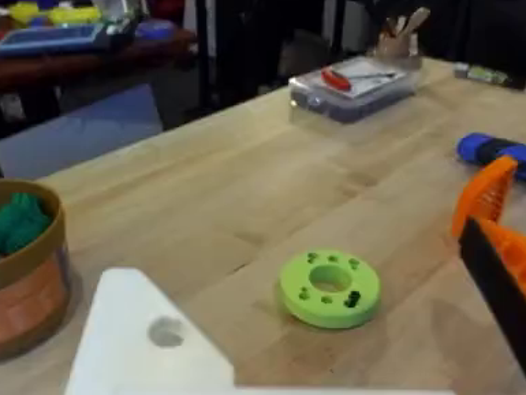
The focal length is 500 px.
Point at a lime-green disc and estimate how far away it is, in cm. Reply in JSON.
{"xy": [329, 283], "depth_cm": 46.6}
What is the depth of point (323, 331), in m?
0.420
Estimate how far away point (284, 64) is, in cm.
282.6
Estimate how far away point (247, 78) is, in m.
2.848
